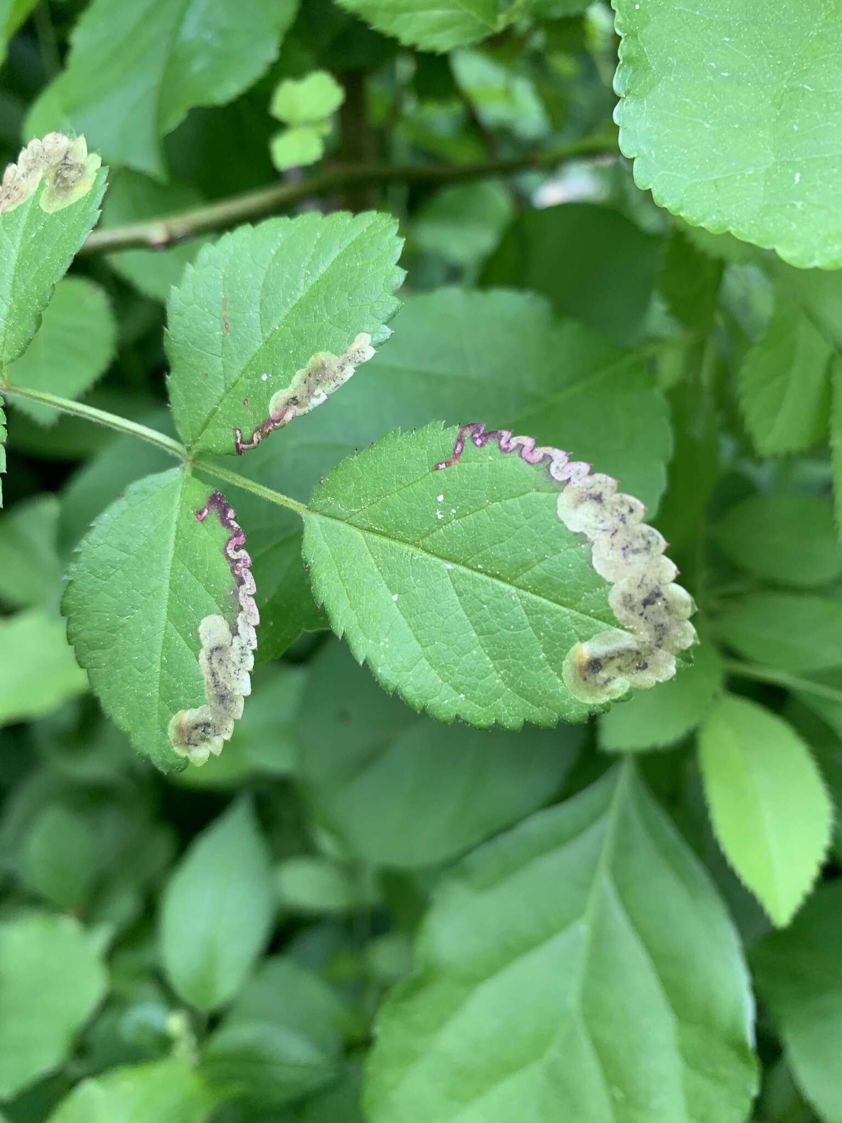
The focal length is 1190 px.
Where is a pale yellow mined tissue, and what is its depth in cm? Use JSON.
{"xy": [618, 566], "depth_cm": 7.7}
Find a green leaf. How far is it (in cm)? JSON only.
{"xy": [459, 390], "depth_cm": 10.8}
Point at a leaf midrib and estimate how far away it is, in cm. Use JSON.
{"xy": [454, 564], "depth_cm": 8.0}
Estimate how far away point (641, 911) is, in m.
0.118
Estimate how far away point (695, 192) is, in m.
0.078
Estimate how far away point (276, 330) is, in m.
0.085
